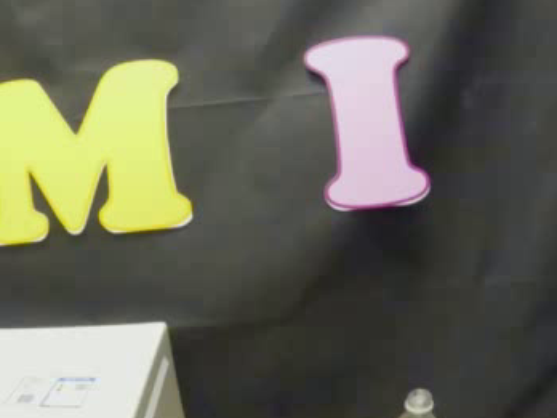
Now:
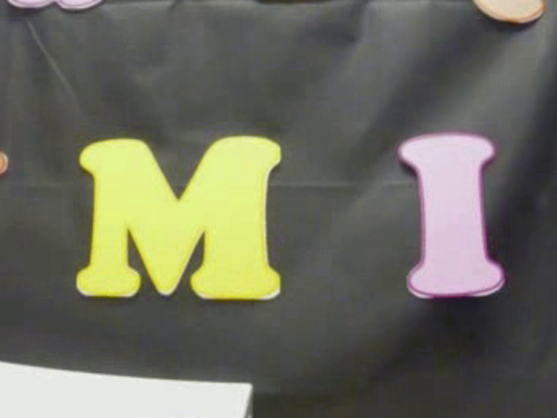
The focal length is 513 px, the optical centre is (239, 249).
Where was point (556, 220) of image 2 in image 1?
[484, 124]
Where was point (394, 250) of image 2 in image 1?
[308, 163]
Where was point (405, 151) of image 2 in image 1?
[311, 58]
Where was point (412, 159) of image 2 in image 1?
[318, 66]
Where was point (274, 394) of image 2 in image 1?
[199, 327]
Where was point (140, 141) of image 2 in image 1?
[31, 81]
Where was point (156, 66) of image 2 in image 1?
[40, 3]
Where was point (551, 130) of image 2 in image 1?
[471, 30]
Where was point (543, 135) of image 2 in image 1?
[463, 35]
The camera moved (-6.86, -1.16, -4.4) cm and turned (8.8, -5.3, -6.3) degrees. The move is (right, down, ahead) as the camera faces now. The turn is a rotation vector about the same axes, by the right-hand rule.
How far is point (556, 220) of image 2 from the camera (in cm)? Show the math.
In image 1: (484, 124)
Lens distortion: too large to triangulate
Depth ≈ 77.0 cm
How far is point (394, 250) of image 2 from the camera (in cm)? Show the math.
In image 1: (308, 163)
Lens distortion: too large to triangulate
Depth ≈ 81.1 cm
